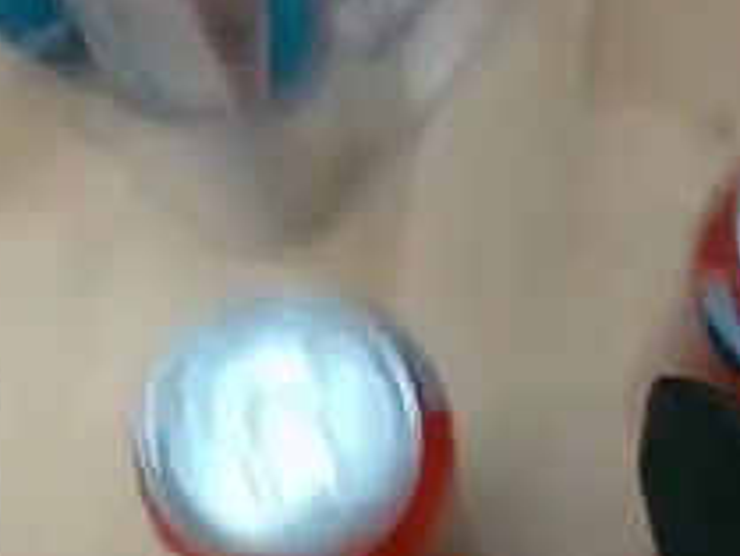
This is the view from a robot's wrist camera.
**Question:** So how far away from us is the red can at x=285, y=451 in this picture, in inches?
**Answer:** 8.5 in.

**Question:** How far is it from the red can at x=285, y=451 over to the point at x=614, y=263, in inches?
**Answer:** 6.6 in.

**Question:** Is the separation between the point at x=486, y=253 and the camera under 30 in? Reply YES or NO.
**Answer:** YES.

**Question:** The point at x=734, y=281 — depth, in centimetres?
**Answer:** 22.8 cm.

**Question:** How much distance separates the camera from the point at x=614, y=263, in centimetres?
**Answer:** 35.5 cm.

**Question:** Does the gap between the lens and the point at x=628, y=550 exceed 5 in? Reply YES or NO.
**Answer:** YES.

